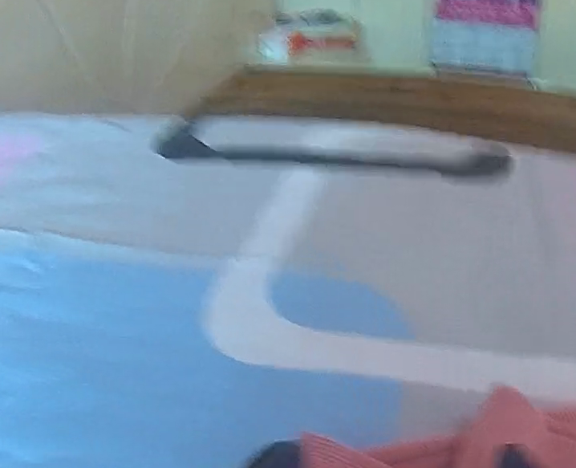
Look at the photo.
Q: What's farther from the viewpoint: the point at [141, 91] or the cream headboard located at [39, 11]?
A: point at [141, 91]
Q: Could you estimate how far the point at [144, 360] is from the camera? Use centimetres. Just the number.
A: 25.5
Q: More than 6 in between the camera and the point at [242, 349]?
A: Yes
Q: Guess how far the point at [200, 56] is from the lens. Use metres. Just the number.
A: 1.657
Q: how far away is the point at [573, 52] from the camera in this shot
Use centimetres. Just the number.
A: 204.6
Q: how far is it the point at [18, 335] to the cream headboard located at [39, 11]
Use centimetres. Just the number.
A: 93.1
